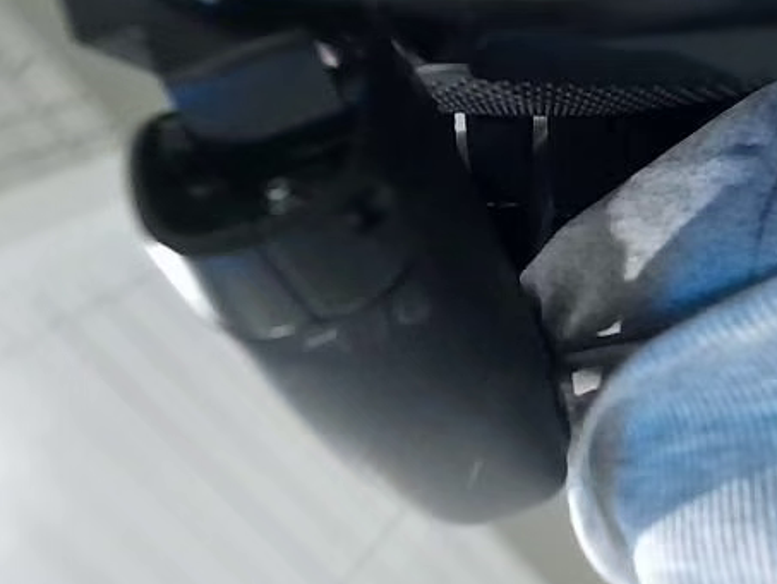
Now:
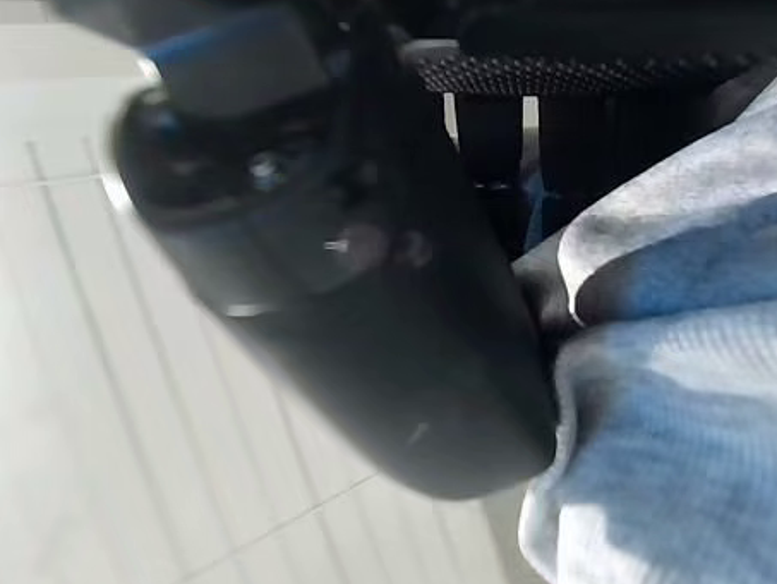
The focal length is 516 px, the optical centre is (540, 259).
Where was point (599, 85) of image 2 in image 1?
on the gripper
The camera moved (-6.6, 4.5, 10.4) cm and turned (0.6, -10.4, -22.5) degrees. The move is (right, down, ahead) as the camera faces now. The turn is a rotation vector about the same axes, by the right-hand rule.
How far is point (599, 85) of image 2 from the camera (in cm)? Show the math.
Match in image 1: it moves with the camera, so can't triangulate
Estimated depth ≈ 7.9 cm
